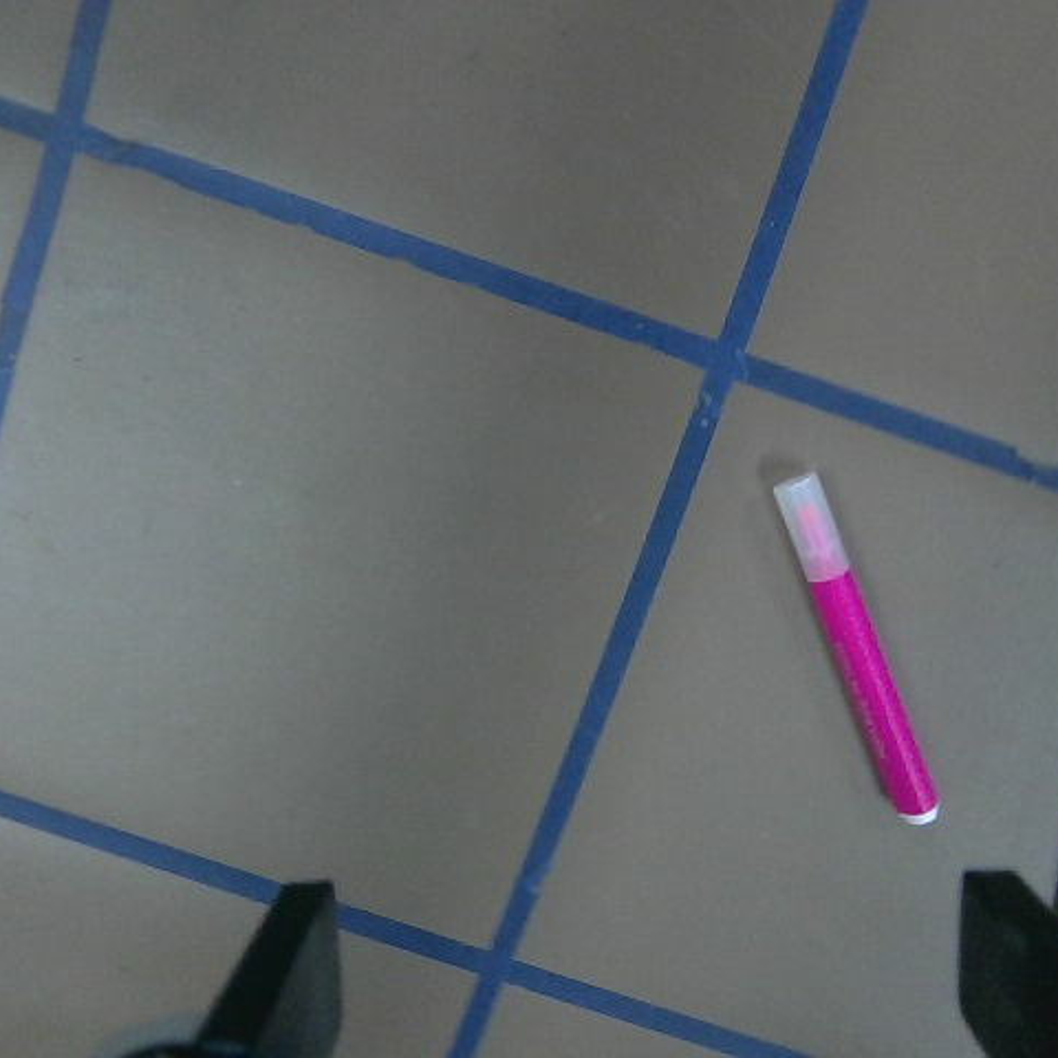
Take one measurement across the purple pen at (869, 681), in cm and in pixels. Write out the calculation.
True size ≈ 13.3 cm
Edges: (793, 478), (922, 823)
Size in pixels = √((922 - 793)² + (823 - 478)²) = 368 px
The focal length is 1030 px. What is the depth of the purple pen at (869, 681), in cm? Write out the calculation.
Distance = focal length · true size / size in pixels = 1030 · 13.3 / 368 = 37.2 cm
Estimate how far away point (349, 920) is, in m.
0.38
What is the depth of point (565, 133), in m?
0.34
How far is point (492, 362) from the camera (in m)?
0.35
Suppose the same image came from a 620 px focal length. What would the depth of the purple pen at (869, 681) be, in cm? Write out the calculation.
Distance = focal length · true size / size in pixels = 620 · 13.3 / 368 = 22.4 cm
